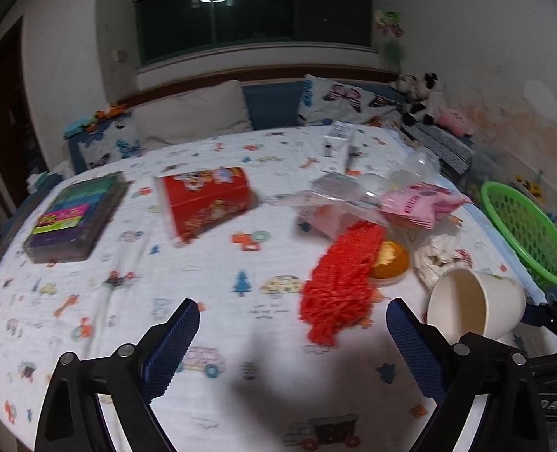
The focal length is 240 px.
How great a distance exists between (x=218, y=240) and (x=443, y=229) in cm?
25.5

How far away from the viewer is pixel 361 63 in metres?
1.633

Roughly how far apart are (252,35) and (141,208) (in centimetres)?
194.6

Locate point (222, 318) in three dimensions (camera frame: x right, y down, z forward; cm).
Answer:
(-5.2, 8.4, 20.2)

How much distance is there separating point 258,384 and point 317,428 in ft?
0.188

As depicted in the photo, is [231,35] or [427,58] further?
[231,35]

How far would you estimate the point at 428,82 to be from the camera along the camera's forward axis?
96.7 cm

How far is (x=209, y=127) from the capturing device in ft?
3.454

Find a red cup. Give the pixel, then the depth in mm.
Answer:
[206, 201], 266 mm

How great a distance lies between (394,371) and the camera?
14.9cm

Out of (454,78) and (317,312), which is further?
(454,78)

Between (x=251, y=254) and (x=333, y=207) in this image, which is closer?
(x=333, y=207)

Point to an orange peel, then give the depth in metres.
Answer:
[390, 260], 0.187 metres

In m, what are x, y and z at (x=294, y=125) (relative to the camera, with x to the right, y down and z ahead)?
(0.083, -0.547, 1.224)

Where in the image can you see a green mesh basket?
[524,231]

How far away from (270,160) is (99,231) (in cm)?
33.4

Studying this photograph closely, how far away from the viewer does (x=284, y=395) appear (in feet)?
0.481

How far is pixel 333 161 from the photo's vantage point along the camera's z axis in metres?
0.371

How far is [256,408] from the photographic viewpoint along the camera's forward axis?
13.9 cm

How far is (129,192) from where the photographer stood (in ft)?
1.316

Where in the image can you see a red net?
(342, 277)

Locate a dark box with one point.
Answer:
[74,219]
